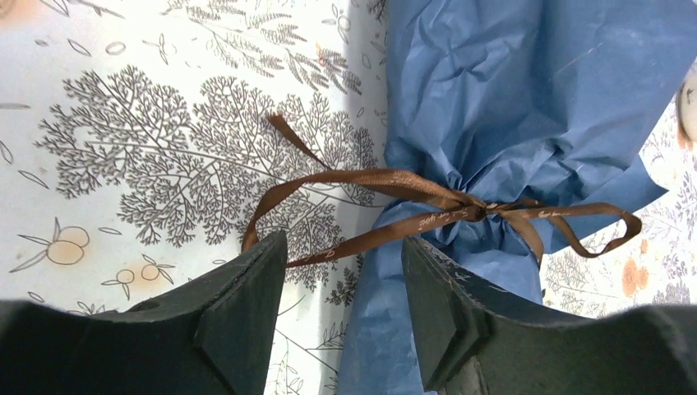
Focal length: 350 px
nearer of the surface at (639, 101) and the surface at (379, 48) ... surface at (639, 101)
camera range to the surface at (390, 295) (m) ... 0.163
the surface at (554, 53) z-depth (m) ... 0.157
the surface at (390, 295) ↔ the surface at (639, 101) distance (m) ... 0.147
